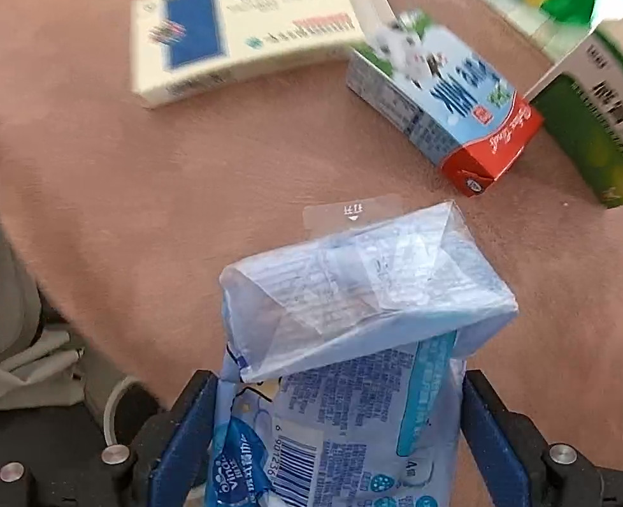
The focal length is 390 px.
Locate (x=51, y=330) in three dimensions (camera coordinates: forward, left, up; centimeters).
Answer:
(72.4, 57.8, -16.2)

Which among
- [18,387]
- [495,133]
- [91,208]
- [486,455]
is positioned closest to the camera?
[486,455]

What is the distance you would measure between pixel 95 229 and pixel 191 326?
79 mm

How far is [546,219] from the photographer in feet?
0.662

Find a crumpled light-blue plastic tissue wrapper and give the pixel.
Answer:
[360, 322]

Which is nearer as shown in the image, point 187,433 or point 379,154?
point 187,433

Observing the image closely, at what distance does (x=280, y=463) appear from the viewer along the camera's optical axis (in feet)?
0.305

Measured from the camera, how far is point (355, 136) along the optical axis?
203 millimetres

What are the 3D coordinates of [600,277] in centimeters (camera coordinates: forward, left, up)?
(19.9, -18.1, -1.3)

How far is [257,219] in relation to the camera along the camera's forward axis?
19.7cm

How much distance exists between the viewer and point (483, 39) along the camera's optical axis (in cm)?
21.4

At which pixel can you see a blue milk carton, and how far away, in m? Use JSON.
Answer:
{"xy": [436, 92], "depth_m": 0.174}

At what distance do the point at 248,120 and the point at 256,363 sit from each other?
14.7 centimetres

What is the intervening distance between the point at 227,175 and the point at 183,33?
9.2 cm

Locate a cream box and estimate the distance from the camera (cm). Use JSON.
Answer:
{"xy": [239, 23], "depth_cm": 19.6}

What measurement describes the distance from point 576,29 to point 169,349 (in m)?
0.349

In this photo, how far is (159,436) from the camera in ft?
0.255

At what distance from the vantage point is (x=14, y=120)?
20.4cm

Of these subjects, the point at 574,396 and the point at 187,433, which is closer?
the point at 187,433

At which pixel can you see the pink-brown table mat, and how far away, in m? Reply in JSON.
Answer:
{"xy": [79, 144], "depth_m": 0.201}

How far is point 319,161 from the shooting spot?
0.201 meters
